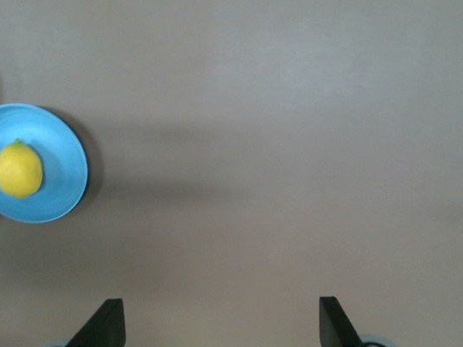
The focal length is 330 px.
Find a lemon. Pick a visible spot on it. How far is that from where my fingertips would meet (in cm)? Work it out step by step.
Where the fingertips would meet: at (222, 302), depth: about 16.4 cm
Lemon: at (16, 167), depth: about 49.9 cm
Ahead = object depth - fingertip depth = 49.9 - 16.4 = 33.5 cm
Right of the fingertips: about -33.5 cm
Down from the fingertips: about -8.1 cm
Straight-line distance = sqrt(ahead^2 + right^2 + down^2) = sqrt(33.5^2 + (-33.5)^2 + (-8.1)^2) = 48.1 cm
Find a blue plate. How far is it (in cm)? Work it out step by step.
Location: (5, 123)
Edge pixels: (28, 104), (28, 222)
Apparent size = 222 - 104 = 118 px
Physical size: about 19.7 cm
Depth = focal length * physical size / apparent size = 330 * 19.7 / 118 = 55.1 cm
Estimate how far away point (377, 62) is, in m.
0.52
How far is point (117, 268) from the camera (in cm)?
60.8
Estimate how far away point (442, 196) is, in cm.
57.6
